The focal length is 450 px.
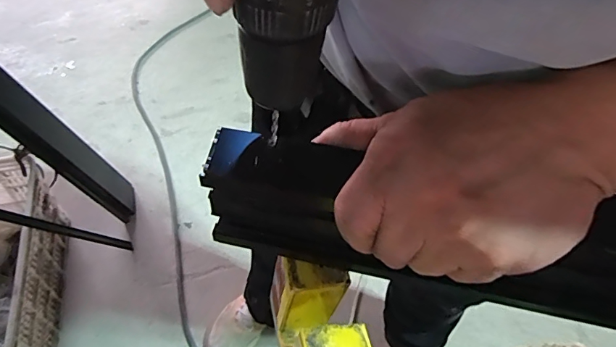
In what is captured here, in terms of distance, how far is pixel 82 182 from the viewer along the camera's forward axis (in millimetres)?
1276

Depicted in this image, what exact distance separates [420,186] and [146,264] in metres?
1.184

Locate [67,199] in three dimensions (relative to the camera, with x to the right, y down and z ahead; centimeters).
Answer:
(-71.7, 7.9, 123.7)

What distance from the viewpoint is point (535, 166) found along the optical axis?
0.741 ft

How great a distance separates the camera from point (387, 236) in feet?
0.775

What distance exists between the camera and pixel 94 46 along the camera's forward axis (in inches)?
67.89

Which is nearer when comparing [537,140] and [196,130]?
[537,140]

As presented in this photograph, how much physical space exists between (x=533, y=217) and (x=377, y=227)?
6.7 centimetres

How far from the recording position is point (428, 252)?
0.234 metres

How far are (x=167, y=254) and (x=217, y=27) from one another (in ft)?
3.124

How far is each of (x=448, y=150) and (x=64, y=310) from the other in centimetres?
122.3

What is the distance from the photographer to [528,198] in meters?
0.224

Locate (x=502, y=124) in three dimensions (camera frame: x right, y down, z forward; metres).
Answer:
(0.088, -0.024, 0.228)

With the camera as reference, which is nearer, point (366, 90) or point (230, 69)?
point (366, 90)

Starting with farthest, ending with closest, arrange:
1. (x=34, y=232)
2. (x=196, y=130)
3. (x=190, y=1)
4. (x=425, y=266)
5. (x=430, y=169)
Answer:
(x=190, y=1), (x=196, y=130), (x=34, y=232), (x=425, y=266), (x=430, y=169)

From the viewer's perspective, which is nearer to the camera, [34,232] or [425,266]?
[425,266]

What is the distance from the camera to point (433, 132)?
8.71 inches

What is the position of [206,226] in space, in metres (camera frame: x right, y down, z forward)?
(-0.316, 0.162, 1.348)

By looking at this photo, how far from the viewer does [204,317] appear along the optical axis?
46.49 inches

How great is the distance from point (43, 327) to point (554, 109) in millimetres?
1172

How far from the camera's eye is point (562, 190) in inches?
9.00

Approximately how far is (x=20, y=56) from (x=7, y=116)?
74.0 centimetres

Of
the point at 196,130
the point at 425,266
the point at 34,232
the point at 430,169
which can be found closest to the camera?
the point at 430,169
